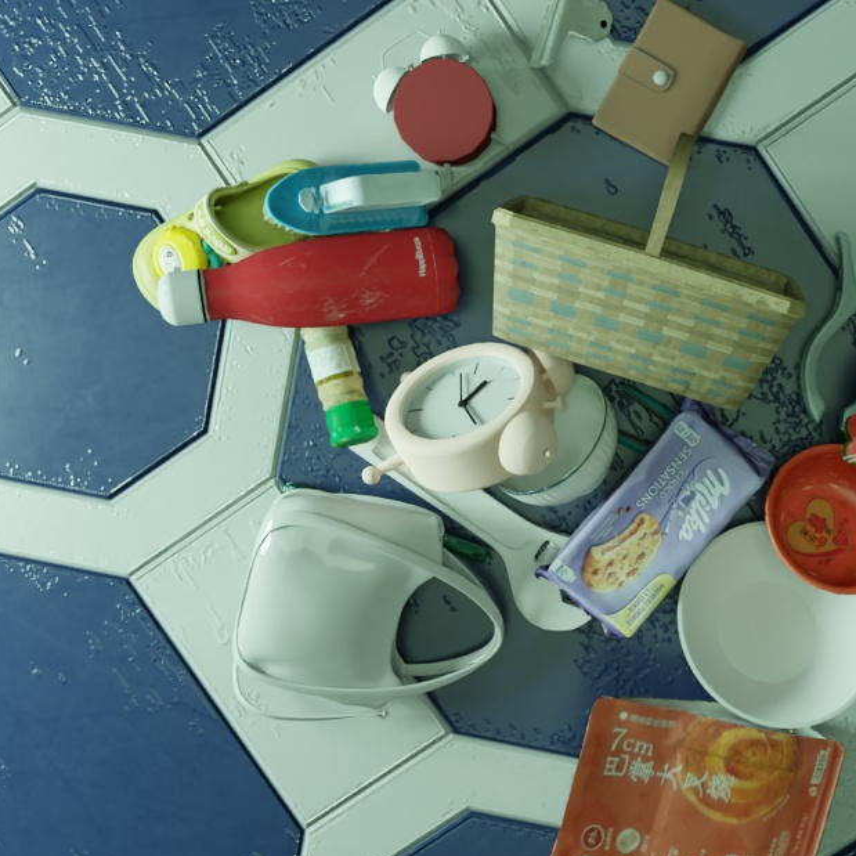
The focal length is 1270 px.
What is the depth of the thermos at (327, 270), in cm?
103.7
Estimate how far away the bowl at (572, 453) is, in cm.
106.2
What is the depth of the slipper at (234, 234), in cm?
106.3
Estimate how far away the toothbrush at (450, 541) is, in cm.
109.7
